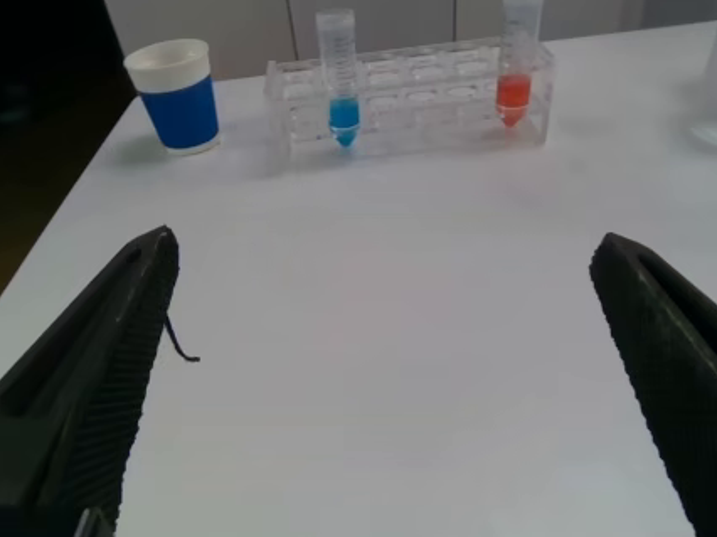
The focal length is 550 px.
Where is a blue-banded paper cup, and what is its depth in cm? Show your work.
Position in the image: (165, 98)
Endpoints: (164, 42), (179, 154)
Size in the image = √((179 − 164)² + (154 − 42)²) = 113 px
Real size ≈ 10.8 cm
Depth = focal length × real size ÷ size in the image = 550 × 10.8 ÷ 113 = 52.6 cm
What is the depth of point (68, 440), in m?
0.070
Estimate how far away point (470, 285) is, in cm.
35.1
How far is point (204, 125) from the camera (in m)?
0.521
